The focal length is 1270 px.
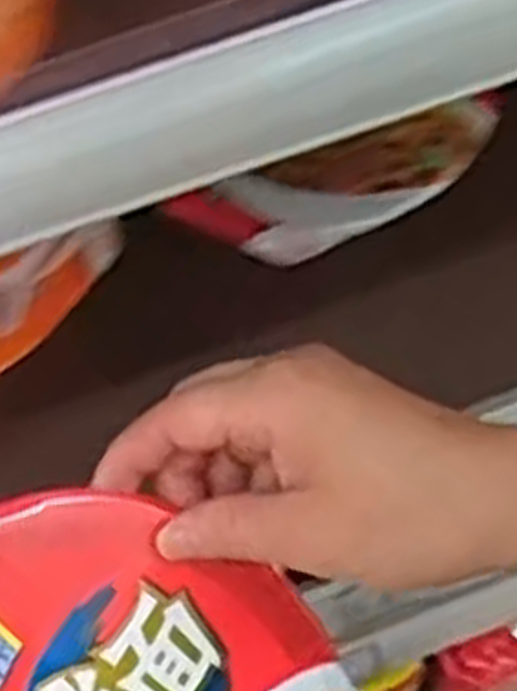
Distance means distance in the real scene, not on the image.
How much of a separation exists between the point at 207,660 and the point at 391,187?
0.793 ft

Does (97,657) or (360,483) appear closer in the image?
(360,483)

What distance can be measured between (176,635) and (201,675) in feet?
0.048

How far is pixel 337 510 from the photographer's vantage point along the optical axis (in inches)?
14.29

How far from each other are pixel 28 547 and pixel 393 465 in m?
0.115

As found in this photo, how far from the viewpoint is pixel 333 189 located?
563 millimetres

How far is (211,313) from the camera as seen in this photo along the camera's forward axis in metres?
0.687

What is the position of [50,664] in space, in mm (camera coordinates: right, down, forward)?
(-64, 97, 391)

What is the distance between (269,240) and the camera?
1.800ft

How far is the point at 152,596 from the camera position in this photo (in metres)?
0.406

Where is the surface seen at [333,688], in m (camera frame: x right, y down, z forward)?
(0.023, 0.109, 0.423)

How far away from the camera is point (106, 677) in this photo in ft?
1.305

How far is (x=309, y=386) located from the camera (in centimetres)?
37.6

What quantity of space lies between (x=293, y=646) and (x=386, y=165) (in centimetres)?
23.5

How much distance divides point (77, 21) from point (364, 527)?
168mm

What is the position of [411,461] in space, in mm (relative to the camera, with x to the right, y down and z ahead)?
(42, 32, 366)

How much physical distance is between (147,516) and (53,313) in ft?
0.504

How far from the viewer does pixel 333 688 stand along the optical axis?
0.423m

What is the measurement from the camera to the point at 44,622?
1.286 ft
